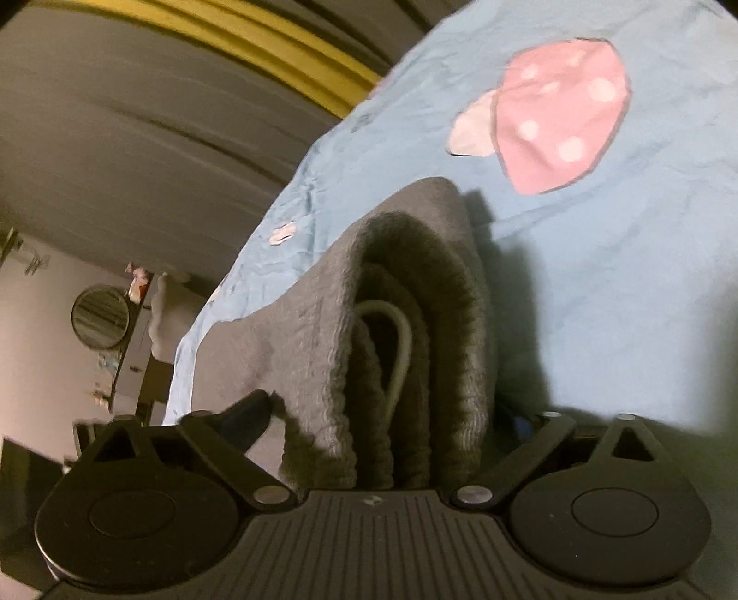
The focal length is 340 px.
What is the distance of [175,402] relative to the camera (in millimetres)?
761

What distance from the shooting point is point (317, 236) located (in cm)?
38.0

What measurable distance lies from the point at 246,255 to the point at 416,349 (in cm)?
60.6

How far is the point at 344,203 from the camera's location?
1.152 feet

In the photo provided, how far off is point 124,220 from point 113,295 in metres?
0.636

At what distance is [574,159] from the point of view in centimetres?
14.3

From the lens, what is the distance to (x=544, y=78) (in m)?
0.167

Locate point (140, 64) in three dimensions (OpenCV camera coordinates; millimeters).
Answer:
(-820, -892, 754)

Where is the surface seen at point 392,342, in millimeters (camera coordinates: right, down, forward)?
(6, 8, 111)

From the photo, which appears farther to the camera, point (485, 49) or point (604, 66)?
point (485, 49)

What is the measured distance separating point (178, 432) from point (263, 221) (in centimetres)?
61.5

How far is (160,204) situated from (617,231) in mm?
1663

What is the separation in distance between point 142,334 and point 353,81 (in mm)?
1524

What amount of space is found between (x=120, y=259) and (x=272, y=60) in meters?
1.415

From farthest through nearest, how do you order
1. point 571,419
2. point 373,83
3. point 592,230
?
point 373,83 > point 592,230 > point 571,419

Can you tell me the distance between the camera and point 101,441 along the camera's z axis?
6.3 centimetres

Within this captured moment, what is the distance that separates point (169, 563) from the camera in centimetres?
3.5

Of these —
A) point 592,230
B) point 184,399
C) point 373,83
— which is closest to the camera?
point 592,230

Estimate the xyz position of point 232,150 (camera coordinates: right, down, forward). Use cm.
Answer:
(-53.9, -64.2, 114.1)

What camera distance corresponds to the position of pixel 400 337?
0.110 meters

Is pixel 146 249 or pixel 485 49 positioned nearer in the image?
pixel 485 49

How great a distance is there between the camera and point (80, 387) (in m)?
1.523

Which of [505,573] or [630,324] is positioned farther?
[630,324]
